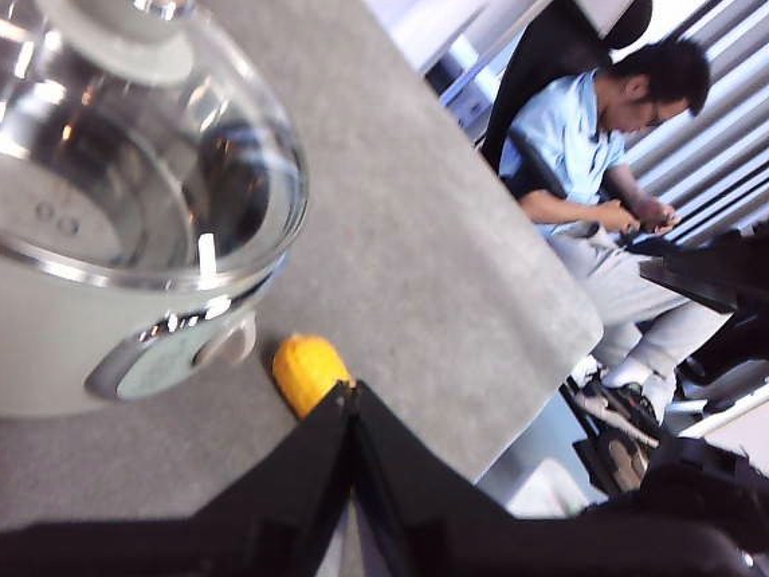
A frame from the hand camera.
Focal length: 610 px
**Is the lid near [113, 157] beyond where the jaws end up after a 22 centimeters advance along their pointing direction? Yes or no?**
Yes

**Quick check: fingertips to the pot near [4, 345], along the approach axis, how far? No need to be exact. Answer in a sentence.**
Depth-wise, along the approach, the pot near [4, 345] lies in front of the fingers by 10 centimeters.

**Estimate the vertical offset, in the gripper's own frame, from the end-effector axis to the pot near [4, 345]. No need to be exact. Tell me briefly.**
Go 3 centimeters down.

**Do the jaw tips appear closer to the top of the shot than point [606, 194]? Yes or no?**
No.

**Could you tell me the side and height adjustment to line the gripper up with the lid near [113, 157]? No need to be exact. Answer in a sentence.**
To center the lid near [113, 157] on the tool axis, the gripper moves 15 centimeters left and 1 centimeter up.

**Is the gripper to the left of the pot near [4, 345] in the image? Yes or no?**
No

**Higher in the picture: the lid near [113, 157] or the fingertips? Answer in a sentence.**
The lid near [113, 157] is higher in the picture.

